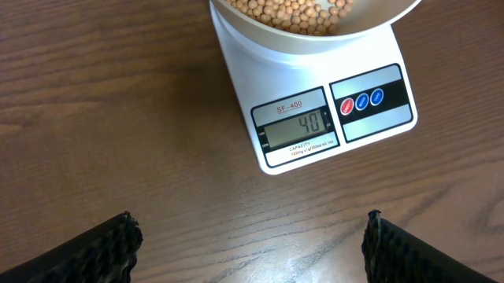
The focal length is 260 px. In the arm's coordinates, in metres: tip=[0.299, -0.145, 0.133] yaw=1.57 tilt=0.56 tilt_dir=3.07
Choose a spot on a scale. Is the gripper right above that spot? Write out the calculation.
Scale: at (235, 64)
Where the gripper would land: (245, 194)
Offset right in the picture ≈ -0.010 m
Offset up in the picture ≈ 0.113 m
Picture right, in the arm's axes = (cos(yaw), sin(yaw)) = (cos(1.57), sin(1.57)) = (0.001, 1.000)
Picture up, in the arm's axes = (-sin(yaw), cos(yaw)) = (-1.000, 0.001)
Move = offset right · picture right + offset up · picture up = -0.010 · (0.001, 1.000) + 0.113 · (-1.000, 0.001) = (-0.113, -0.010) m
Target = tip + move = (0.299, -0.145) + (-0.113, -0.010) = (0.186, -0.155) m
Distance to move = √((-0.113)² + (-0.010)²) = 0.113 m
Lined up (within 0.02 m)? 0.113 ≥ 0.02, so no
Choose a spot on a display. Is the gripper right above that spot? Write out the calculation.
Display: at (300, 125)
Where the gripper would land: (245, 194)
Offset right in the picture ≈ 0.047 m
Offset up in the picture ≈ 0.062 m
Picture right, in the arm's axes = (cos(yaw), sin(yaw)) = (cos(1.57), sin(1.57)) = (0.001, 1.000)
Picture up, in the arm's axes = (-sin(yaw), cos(yaw)) = (-1.000, 0.001)
Move = offset right · picture right + offset up · picture up = 0.047 · (0.001, 1.000) + 0.062 · (-1.000, 0.001) = (-0.062, 0.047) m
Target = tip + move = (0.299, -0.145) + (-0.062, 0.047) = (0.237, -0.098) m
Distance to move = √((-0.062)² + 0.047²) = 0.078 m
Lined up (within 0.02 m)? 0.078 ≥ 0.02, so no
